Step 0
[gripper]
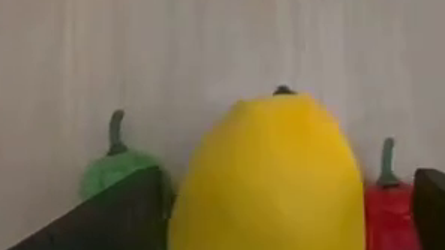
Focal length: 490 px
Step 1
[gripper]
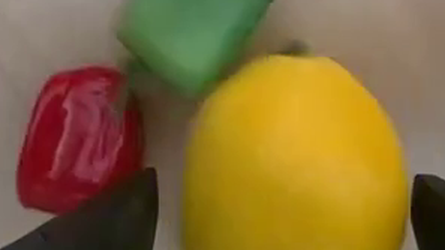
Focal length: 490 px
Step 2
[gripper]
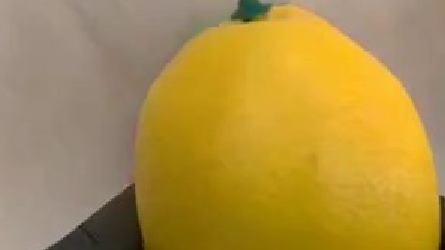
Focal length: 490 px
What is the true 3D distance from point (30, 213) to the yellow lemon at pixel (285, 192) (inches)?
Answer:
6.1
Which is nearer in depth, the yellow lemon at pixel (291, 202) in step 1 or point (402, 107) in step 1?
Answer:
yellow lemon at pixel (291, 202) in step 1
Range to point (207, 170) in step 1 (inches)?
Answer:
3.6
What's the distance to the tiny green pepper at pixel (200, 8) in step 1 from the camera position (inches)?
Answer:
3.8
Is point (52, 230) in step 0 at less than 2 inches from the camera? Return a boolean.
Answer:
False
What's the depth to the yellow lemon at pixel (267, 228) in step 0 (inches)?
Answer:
3.8
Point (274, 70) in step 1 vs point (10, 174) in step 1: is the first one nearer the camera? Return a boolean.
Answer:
True
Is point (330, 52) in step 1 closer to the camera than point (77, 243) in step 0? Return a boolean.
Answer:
False
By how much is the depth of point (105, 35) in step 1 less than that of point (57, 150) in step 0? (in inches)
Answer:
1.4
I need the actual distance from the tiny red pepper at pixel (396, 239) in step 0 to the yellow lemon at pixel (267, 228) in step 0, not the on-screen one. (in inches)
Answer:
1.7
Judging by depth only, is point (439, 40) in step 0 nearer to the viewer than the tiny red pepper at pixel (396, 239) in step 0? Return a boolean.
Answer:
False
